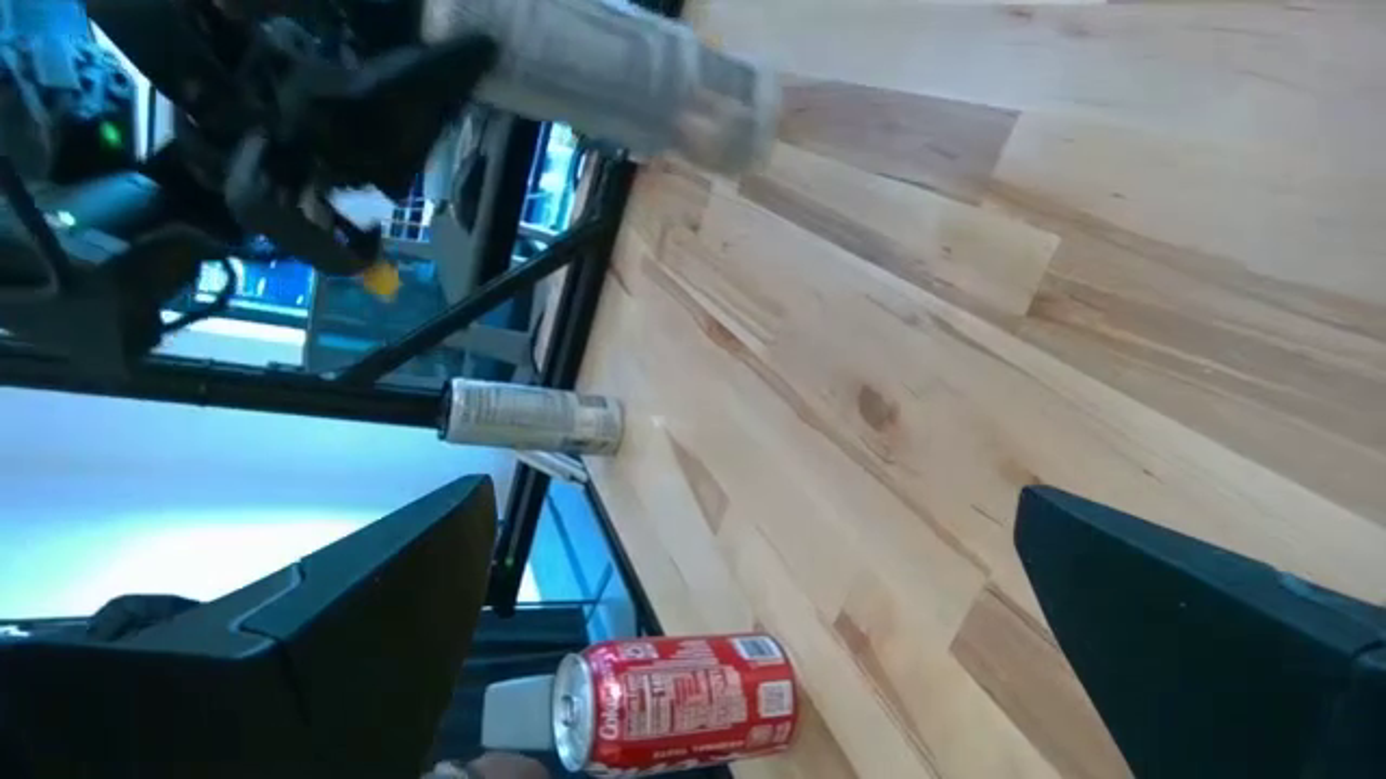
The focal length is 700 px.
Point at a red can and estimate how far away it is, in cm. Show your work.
Location: (672, 704)
Edges: (554, 714), (796, 694)
Size in pixels = sqrt((796 - 554)^2 + (714 - 694)^2) = 243 px
Physical size: about 13.0 cm
Depth = focal length * physical size / size in pixels = 700 * 13.0 / 243 = 37.4 cm
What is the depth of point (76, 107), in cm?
30.3
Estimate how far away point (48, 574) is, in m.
2.552
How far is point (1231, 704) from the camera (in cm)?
7.1
